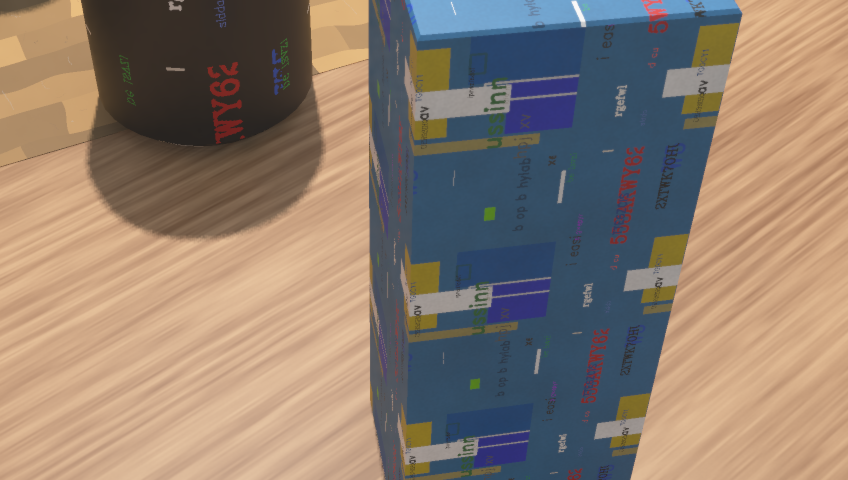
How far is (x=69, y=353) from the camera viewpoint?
43.9cm

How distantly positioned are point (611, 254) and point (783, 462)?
0.495 feet

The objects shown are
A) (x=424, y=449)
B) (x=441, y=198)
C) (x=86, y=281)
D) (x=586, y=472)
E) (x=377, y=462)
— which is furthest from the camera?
(x=86, y=281)

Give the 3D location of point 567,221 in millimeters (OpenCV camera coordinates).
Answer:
(33, -4, 291)

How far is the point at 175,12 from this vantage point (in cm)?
46.5

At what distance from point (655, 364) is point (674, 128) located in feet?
0.266

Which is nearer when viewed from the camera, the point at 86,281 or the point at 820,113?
the point at 86,281

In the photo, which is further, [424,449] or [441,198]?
[424,449]

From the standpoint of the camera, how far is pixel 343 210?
1.620 feet

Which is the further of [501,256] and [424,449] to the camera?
[424,449]

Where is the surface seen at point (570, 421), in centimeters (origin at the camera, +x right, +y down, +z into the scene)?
(4.0, 4.9, 34.6)

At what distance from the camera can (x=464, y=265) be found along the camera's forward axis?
11.61 inches

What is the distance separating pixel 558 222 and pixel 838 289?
0.219 meters

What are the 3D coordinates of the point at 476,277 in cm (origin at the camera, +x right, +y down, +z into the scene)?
(1.2, 0.9, 29.9)

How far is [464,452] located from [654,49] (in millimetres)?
134

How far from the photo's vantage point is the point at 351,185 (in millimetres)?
504

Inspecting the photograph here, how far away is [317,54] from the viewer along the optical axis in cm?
56.4

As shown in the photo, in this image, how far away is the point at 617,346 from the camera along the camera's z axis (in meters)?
0.326

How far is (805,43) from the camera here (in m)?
0.580

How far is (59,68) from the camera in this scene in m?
0.552

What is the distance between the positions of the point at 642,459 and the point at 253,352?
0.136m

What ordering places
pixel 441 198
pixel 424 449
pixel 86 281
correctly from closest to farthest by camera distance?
pixel 441 198
pixel 424 449
pixel 86 281

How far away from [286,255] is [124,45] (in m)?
0.100
